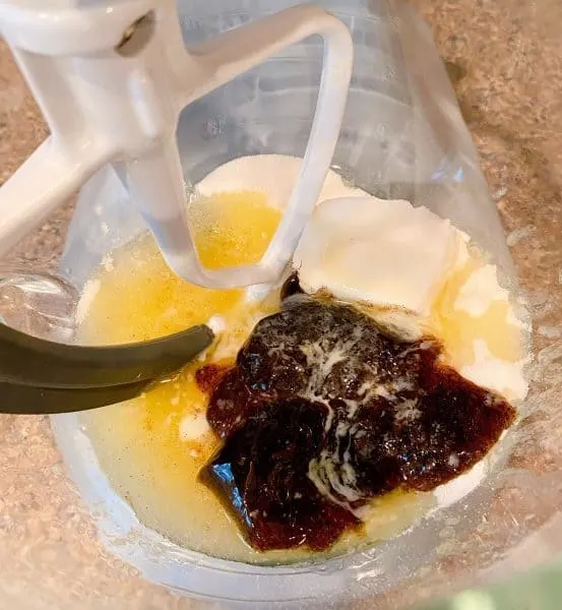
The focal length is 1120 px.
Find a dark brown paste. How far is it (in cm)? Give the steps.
Pixel: (337, 424)
Endpoints: (203, 470), (496, 393)
Apparent size = sqrt((496 - 203)^2 + (470 - 393)^2) = 303 px
Physical size ≈ 11.5 cm
Distance = focal length * physical size / apparent size = 1120 * 11.5 / 303 = 42.5 cm
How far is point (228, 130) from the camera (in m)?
0.538
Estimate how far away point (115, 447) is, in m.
0.454
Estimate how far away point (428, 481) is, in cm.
42.6
